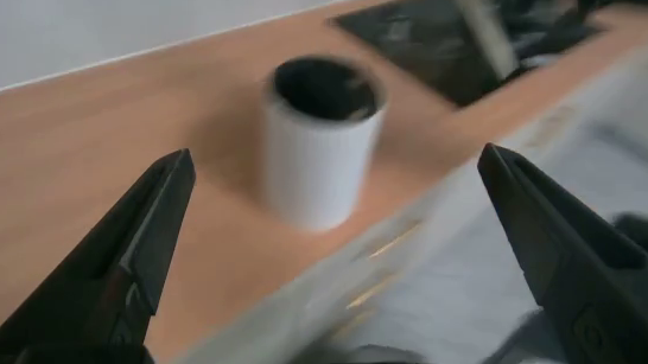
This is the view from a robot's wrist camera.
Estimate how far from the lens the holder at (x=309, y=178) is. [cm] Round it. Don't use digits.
forty-nine centimetres
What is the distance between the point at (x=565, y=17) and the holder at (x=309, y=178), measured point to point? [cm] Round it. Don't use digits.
one hundred fifteen centimetres
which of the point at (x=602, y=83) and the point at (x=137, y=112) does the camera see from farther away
the point at (x=602, y=83)
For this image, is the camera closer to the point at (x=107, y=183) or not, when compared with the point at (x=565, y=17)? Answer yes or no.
yes
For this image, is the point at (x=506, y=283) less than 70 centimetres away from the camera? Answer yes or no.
no
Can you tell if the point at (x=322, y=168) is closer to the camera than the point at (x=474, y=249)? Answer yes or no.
yes
